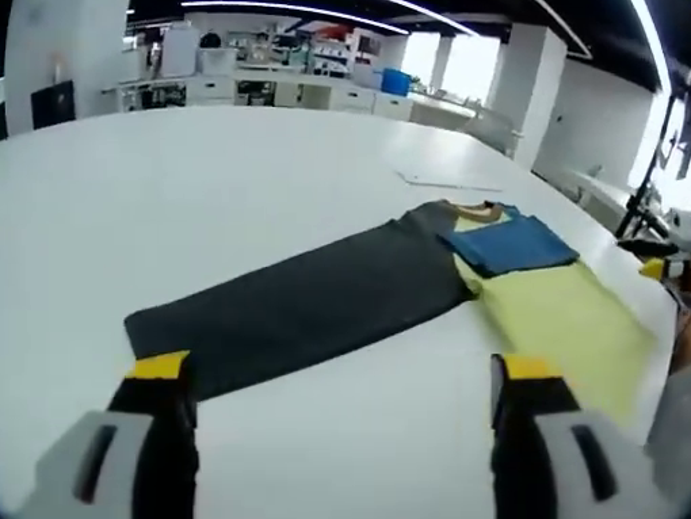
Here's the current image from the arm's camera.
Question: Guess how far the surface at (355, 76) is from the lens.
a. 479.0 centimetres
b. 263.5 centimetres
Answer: b

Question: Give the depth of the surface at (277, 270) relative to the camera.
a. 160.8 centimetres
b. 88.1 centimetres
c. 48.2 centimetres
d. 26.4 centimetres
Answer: d

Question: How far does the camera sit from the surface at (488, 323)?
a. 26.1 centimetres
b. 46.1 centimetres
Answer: a

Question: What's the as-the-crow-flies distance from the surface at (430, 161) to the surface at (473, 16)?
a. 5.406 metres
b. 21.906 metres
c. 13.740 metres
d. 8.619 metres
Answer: a

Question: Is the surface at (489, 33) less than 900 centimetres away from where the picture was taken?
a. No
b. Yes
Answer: b

